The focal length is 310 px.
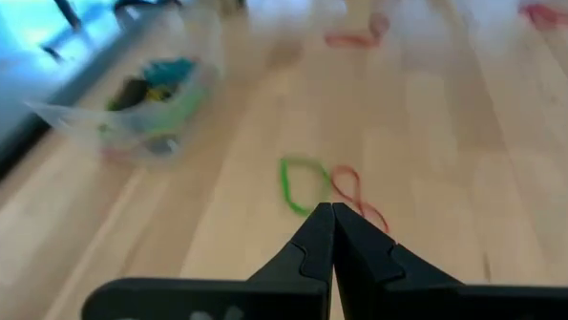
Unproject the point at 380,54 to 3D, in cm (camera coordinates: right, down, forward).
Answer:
(13.4, -14.6, 42.6)

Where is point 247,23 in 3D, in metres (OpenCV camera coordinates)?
(-0.062, -0.232, 0.531)

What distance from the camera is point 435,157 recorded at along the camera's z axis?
300 millimetres

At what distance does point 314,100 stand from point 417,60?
157mm

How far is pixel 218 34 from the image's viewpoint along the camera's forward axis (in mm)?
513

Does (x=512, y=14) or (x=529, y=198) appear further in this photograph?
(x=512, y=14)

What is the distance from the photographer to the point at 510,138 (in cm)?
30.4

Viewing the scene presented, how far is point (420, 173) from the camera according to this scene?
0.949ft

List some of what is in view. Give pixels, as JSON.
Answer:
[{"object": "green band", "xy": [301, 183]}]

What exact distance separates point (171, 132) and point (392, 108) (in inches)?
9.78

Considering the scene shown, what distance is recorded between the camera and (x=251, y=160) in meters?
0.324

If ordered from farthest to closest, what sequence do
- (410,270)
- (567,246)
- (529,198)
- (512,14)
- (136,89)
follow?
(512,14)
(136,89)
(529,198)
(567,246)
(410,270)

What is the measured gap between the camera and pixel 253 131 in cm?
35.3

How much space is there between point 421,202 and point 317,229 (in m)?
0.218

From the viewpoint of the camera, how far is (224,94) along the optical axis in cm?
40.6

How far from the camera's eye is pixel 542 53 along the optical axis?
0.391 metres

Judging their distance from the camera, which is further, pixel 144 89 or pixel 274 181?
pixel 144 89

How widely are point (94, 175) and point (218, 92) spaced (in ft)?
0.568
